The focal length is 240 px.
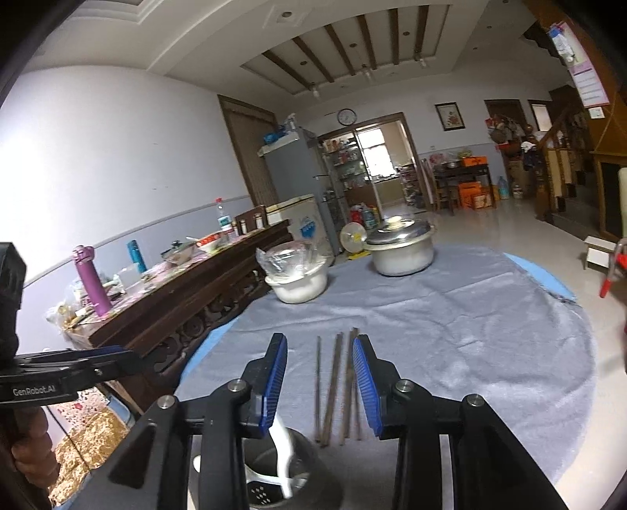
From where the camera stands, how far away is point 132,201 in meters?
1.24

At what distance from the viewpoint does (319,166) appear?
315.1 centimetres

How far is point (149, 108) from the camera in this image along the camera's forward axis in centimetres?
130.0

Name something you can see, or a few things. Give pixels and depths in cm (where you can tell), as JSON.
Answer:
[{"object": "table", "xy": [470, 334], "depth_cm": 32.0}, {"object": "dark holder", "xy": [290, 470]}]

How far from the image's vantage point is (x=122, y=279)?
1.651 ft

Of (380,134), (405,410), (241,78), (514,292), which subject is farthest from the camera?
(380,134)

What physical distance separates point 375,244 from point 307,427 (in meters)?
0.47

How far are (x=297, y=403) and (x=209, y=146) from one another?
8.324ft

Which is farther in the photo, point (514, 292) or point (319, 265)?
point (319, 265)

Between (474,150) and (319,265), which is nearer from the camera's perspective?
(319,265)

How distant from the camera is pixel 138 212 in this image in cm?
129.3

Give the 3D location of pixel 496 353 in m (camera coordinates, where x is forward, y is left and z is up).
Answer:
(0.261, -0.254, -0.109)

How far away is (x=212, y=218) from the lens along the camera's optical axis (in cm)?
200.5

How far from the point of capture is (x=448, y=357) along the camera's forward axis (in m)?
0.30

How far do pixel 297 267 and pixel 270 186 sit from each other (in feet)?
9.21

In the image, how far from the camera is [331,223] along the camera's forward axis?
3015mm

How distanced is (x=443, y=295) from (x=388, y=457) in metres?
0.35

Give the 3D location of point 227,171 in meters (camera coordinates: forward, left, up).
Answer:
(2.285, 0.968, 1.133)
